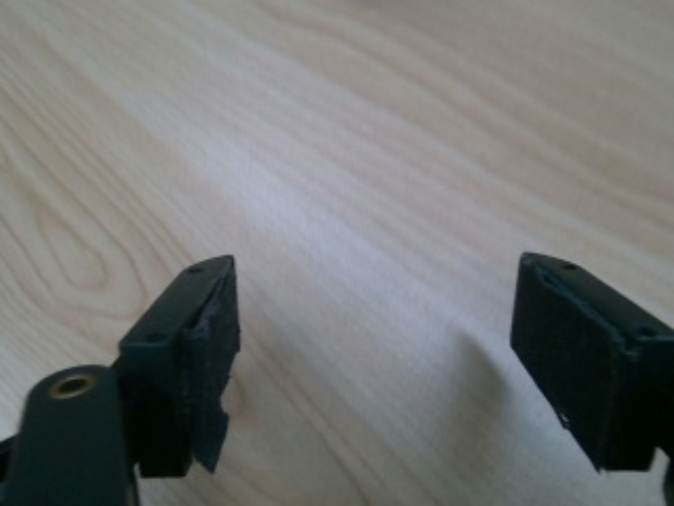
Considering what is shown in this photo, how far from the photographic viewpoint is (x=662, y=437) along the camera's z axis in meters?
0.065

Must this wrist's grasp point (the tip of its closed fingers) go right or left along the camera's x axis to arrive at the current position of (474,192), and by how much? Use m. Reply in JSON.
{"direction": "right", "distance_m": 0.032}

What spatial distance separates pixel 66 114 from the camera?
14.9cm

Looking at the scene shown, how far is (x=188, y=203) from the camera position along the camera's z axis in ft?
0.439

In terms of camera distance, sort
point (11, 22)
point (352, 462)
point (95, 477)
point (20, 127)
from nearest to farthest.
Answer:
point (95, 477), point (352, 462), point (20, 127), point (11, 22)

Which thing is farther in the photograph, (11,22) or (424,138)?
(11,22)

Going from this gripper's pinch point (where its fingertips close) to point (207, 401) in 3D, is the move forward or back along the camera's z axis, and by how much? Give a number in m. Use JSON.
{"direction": "back", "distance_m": 0.039}

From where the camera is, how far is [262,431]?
106 mm

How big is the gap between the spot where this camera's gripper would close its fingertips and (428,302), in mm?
19

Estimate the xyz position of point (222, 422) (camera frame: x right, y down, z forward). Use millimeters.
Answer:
(-21, 31, 83)

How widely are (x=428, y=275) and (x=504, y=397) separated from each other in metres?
0.036

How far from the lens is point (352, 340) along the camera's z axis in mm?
116

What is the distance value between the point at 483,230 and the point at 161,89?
4.55 inches

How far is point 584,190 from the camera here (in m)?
0.139

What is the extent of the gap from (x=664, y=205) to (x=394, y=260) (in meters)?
0.086

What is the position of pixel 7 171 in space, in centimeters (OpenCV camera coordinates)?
(-9.9, -2.5, 13.7)

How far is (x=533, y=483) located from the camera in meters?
0.102

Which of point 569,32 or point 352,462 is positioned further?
point 569,32

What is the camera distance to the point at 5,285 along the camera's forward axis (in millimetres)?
121

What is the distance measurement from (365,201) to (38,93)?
116mm

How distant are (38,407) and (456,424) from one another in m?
0.085

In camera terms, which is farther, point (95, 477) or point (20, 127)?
point (20, 127)

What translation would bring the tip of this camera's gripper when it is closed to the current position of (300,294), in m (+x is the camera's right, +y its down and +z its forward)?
(-0.019, 0.004, 0.009)

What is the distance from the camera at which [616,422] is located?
0.217 ft

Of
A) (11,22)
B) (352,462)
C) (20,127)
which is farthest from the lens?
(11,22)

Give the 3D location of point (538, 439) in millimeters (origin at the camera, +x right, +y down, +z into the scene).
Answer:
(47, 43, 106)
